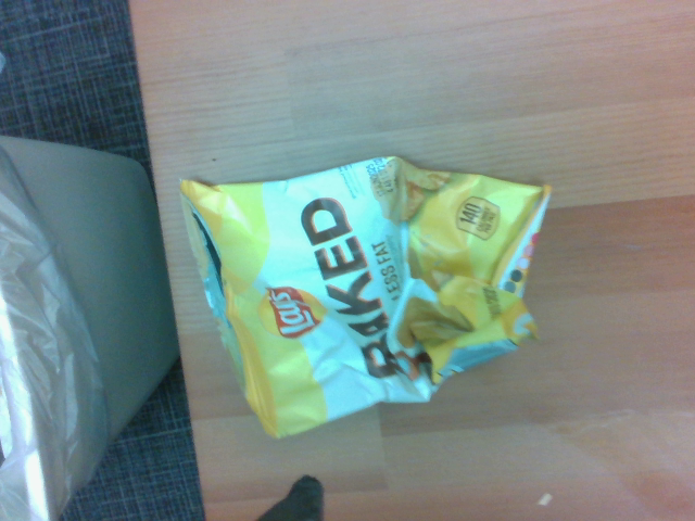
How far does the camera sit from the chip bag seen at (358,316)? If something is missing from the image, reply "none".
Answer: 0.280 meters
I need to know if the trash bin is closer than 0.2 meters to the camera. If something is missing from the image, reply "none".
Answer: No
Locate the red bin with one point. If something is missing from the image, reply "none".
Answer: none
